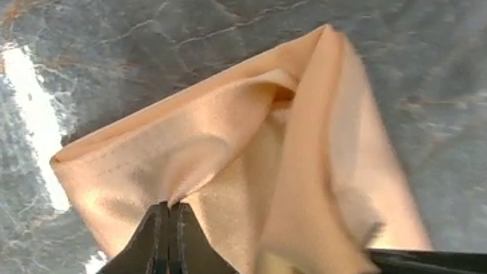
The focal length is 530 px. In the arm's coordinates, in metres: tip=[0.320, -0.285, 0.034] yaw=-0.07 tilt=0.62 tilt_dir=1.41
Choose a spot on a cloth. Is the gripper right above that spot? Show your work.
Cloth: at (315, 197)
Where the gripper would land: (166, 191)
Offset right in the picture ~ 0.029 m
Offset up in the picture ~ 0.019 m
Picture right, in the arm's axes = (cos(yaw), sin(yaw)) = (cos(-0.07), sin(-0.07)) = (0.998, -0.070)
Picture up, in the arm's axes = (-sin(yaw), cos(yaw)) = (0.070, 0.998)
Move = offset right * picture right + offset up * picture up = 0.029 * (0.998, -0.070) + 0.019 * (0.070, 0.998) = (0.030, 0.017) m
Goal = tip + move = (0.320, -0.285) + (0.030, 0.017) = (0.350, -0.268) m
Length of the move = sqrt(0.030**2 + 0.017**2) = 0.034 m
Lined up (within 0.02 m)? 0.034 >= 0.02, so no
